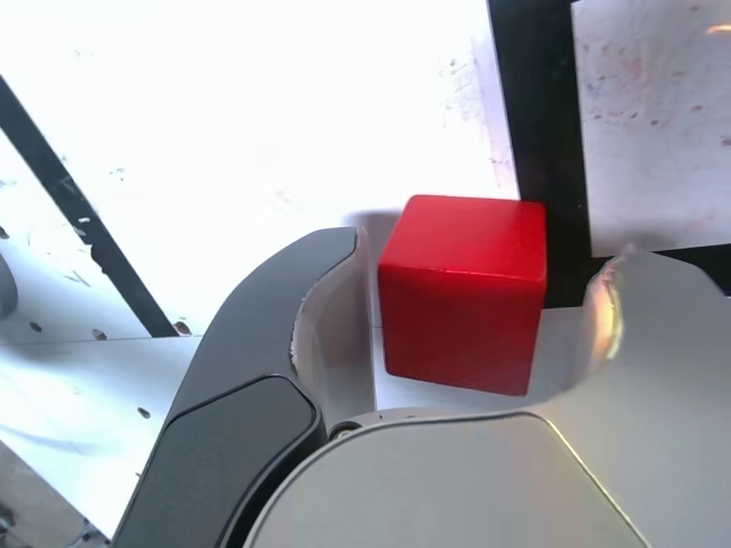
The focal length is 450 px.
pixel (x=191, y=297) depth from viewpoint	0.20 meters
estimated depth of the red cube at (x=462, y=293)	0.11 meters
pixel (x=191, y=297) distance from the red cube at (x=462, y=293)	0.14 meters
